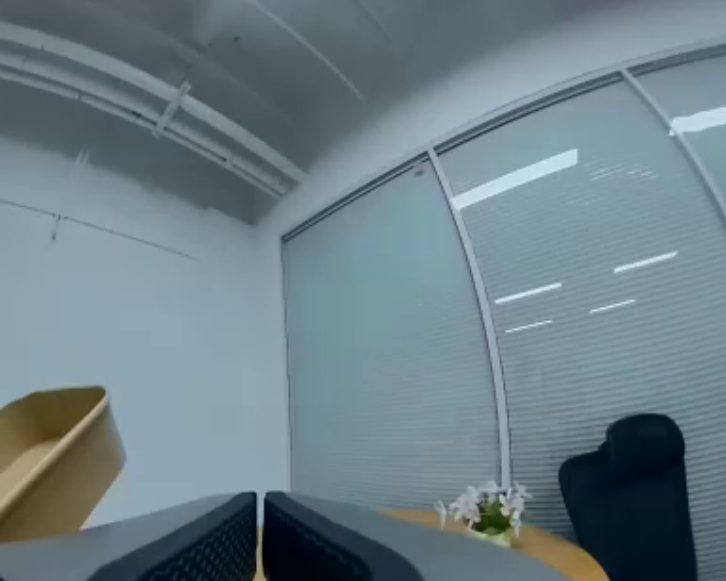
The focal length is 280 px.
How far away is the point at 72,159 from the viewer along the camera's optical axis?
982 millimetres

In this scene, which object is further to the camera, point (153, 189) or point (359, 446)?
point (153, 189)

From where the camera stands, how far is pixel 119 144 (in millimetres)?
1239

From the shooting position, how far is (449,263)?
1.257 metres

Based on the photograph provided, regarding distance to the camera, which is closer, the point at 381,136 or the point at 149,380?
the point at 149,380

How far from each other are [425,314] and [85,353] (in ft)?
4.899

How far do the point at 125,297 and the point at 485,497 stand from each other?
160.1cm

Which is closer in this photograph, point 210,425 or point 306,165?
point 210,425

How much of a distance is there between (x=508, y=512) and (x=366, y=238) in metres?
1.251

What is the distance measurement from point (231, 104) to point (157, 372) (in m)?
1.773

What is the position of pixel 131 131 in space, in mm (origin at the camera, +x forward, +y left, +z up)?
(1323, 1322, 1087)

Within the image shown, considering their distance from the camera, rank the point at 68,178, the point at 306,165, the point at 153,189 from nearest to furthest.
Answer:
the point at 68,178 < the point at 153,189 < the point at 306,165

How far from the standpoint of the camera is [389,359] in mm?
1256

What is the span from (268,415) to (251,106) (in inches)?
79.66

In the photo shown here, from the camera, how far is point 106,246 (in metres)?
1.038

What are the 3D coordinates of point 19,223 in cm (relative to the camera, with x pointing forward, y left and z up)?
(69.7, 146.1, 41.6)

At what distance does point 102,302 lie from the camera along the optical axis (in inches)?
37.33

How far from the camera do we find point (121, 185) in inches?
46.85

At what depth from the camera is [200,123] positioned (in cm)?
133.1

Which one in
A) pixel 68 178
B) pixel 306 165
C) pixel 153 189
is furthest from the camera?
pixel 306 165

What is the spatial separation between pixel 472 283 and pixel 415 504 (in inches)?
36.03

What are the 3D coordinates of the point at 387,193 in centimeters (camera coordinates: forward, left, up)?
(150.2, -13.5, 49.2)

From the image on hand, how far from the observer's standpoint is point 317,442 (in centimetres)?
128.4
